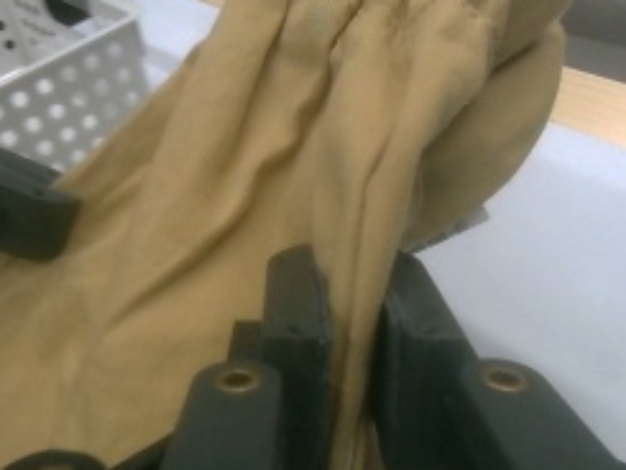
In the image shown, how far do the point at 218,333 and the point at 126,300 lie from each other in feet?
0.062

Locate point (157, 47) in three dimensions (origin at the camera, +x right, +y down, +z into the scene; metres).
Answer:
(-0.131, -0.156, 0.462)

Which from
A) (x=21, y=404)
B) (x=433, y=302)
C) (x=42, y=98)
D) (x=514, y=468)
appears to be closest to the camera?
(x=514, y=468)

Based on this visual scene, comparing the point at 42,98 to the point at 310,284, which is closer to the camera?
the point at 310,284

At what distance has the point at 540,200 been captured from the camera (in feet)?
0.974

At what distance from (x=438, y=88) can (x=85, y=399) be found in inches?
3.31

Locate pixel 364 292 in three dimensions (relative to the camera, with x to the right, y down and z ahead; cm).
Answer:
(0.8, 0.9, 8.3)

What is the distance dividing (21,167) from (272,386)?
132mm

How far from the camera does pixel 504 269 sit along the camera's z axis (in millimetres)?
267

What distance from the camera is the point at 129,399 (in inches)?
3.81

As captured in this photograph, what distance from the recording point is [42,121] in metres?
0.298

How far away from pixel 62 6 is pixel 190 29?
119mm

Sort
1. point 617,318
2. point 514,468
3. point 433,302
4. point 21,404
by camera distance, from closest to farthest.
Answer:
1. point 514,468
2. point 433,302
3. point 21,404
4. point 617,318

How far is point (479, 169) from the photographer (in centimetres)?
10.8

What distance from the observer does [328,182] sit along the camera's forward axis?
9.3 centimetres

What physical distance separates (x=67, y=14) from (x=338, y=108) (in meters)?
0.366

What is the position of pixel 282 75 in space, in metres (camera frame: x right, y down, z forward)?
(-0.006, -0.031, 0.109)

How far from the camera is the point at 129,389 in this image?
0.097 meters

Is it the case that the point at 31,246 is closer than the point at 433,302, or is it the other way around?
the point at 433,302

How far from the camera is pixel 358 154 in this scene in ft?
0.292

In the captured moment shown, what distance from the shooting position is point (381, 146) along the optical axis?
90mm

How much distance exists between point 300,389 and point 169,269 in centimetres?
3.9

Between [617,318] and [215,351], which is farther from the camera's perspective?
[617,318]
